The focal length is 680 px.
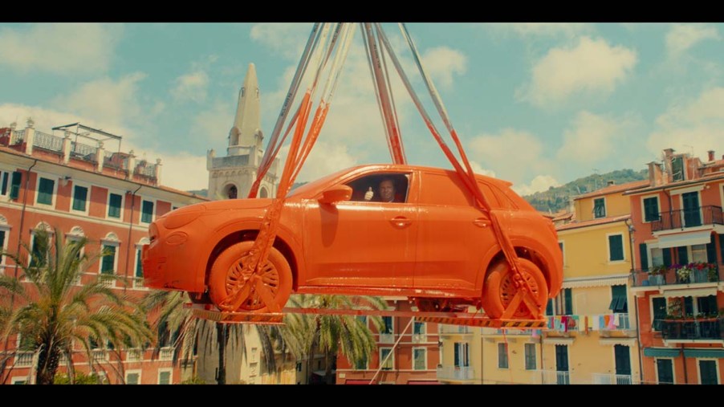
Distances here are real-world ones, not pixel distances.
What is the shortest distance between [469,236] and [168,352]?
3656cm

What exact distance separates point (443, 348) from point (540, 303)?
4507cm

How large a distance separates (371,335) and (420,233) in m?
32.8

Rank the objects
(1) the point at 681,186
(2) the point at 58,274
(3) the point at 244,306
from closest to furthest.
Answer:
1. (3) the point at 244,306
2. (2) the point at 58,274
3. (1) the point at 681,186

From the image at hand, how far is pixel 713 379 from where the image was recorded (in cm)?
3444

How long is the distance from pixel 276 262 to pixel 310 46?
2555mm

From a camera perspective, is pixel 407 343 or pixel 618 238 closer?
pixel 618 238

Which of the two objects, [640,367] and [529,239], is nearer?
[529,239]

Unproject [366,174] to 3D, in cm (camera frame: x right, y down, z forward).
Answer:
(5, -32, 757)

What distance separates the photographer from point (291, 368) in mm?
52500

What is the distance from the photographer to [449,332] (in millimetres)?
50656

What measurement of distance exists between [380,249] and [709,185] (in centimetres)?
3469

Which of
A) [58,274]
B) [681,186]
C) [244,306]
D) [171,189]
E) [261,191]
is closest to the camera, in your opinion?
[244,306]

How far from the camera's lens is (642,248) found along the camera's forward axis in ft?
128

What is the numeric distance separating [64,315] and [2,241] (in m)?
14.6

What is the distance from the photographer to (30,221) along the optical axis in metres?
35.7

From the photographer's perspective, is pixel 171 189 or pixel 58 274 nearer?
pixel 58 274

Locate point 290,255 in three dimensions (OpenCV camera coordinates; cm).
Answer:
(-73, 54, 701)

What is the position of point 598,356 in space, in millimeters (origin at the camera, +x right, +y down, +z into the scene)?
(13832, 8971, 39750)

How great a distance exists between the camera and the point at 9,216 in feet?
113

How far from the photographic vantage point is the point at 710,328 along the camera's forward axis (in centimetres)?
3434

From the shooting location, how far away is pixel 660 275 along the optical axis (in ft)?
121

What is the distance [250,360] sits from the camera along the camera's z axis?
48.6m
